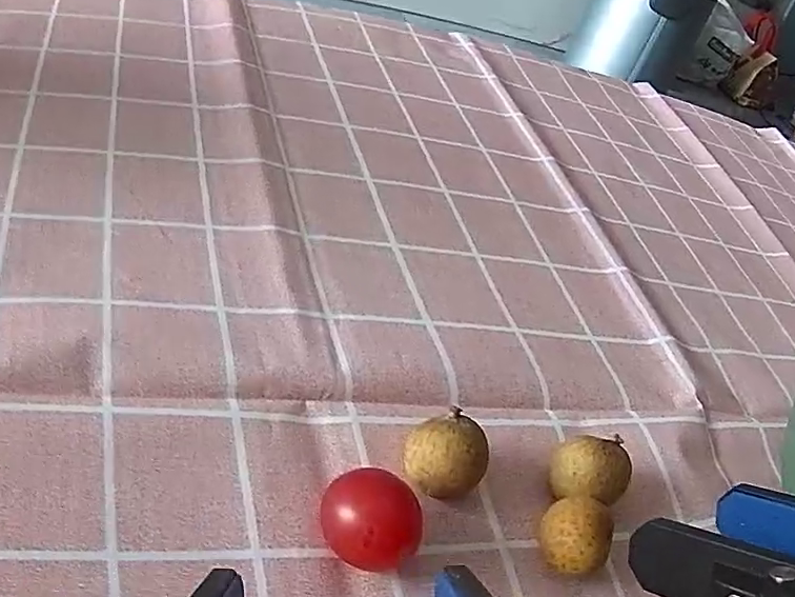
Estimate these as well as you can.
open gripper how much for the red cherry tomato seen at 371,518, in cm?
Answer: Best guess: 2.8 cm.
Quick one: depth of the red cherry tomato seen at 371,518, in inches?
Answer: Somewhere near 8.1 in.
